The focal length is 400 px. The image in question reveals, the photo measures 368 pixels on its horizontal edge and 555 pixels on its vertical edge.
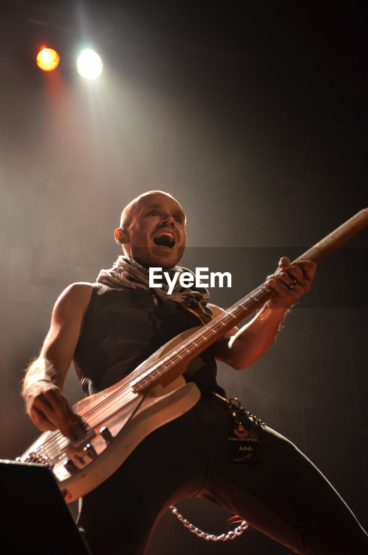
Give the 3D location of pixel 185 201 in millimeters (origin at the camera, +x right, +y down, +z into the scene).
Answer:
(19, -751, 3994)

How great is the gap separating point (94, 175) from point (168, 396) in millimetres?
2916

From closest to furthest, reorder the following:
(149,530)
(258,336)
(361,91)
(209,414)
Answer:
(149,530) → (209,414) → (258,336) → (361,91)

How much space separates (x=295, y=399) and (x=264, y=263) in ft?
3.98

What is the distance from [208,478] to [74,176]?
10.2 feet

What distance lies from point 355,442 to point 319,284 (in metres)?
1.31

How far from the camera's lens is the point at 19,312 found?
133 inches

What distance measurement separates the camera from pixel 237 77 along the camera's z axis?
361cm

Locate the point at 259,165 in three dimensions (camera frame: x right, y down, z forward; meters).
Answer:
(0.73, -1.08, 3.87)

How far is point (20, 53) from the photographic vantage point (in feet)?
11.3

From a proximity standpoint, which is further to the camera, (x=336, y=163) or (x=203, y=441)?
(x=336, y=163)

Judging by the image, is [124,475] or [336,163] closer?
[124,475]

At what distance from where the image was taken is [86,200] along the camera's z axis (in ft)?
12.8

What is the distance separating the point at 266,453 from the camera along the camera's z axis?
5.17 ft

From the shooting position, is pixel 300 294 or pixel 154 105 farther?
pixel 154 105

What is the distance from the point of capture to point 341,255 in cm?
359

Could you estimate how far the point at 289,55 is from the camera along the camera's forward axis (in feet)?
11.2

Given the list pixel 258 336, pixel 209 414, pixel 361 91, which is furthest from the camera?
pixel 361 91

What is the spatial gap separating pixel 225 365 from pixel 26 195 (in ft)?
7.85

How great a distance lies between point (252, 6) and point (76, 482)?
353 cm

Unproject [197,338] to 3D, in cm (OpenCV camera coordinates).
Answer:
(6, 26, 174)

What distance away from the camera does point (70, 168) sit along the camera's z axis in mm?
3838

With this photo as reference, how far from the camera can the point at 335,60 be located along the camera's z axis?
3354 mm
